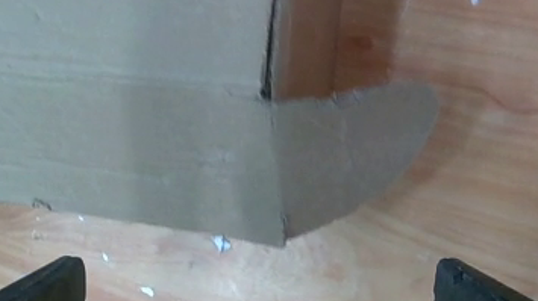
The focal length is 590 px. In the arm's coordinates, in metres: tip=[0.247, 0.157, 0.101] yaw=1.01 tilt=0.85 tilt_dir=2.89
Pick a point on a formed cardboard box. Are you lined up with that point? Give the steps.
Formed cardboard box: at (76, 21)
Going straight down, the gripper lands at: (292, 241)
Offset right in the image ≈ -0.064 m
Offset up in the image ≈ 0.071 m
Image right, in the arm's axes = (cos(yaw), sin(yaw)) = (cos(1.01), sin(1.01)) = (0.532, 0.847)
Image up, in the arm's axes = (-sin(yaw), cos(yaw)) = (-0.847, 0.532)
Move = offset right · image right + offset up · image up = -0.064 · (0.532, 0.847) + 0.071 · (-0.847, 0.532) = (-0.094, -0.016) m
Target = tip + move = (0.247, 0.157) + (-0.094, -0.016) = (0.153, 0.141) m
Length of the move = √((-0.094)² + (-0.016)²) = 0.095 m
Lined up (within 0.02 m)? 0.095 ≥ 0.02, so no
